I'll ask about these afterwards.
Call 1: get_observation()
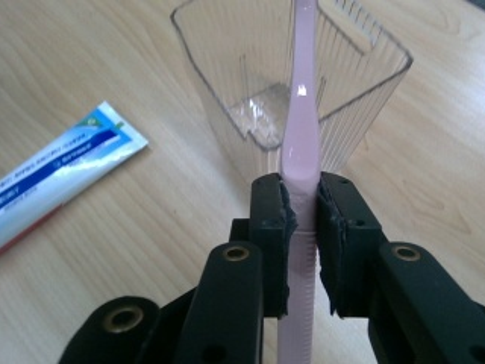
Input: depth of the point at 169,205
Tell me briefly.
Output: Roughly 260 mm from the viewpoint.
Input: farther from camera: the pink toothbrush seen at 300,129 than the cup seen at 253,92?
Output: No
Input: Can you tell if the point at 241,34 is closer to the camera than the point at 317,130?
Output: No
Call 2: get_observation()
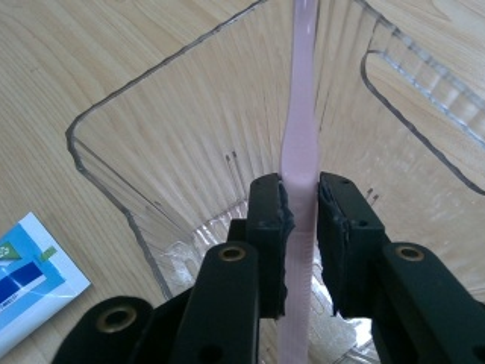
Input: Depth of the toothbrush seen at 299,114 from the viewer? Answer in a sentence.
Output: The toothbrush seen at 299,114 sits about 95 mm away.
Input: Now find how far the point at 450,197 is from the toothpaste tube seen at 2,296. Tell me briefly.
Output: About 241 mm apart.
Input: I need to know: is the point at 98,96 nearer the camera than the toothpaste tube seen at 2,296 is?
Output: No
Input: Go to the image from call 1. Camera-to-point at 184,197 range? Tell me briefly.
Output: Somewhere near 262 mm.
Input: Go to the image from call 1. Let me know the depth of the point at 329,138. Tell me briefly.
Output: Close to 180 mm.
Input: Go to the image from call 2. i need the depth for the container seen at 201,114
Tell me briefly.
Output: 223 mm, roughly.
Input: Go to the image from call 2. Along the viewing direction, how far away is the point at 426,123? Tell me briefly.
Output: Approximately 200 mm.
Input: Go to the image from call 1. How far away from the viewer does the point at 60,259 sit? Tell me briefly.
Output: Roughly 250 mm.
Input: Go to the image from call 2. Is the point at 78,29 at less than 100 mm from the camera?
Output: No
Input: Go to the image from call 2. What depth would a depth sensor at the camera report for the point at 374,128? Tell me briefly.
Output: Maybe 203 mm.
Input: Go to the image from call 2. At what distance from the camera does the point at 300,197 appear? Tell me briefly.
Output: Maybe 96 mm.
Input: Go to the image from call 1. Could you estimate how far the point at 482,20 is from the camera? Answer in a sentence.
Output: I'd estimate 316 mm.
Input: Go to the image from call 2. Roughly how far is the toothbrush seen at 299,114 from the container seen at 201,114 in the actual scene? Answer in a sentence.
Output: That's roughly 138 mm.
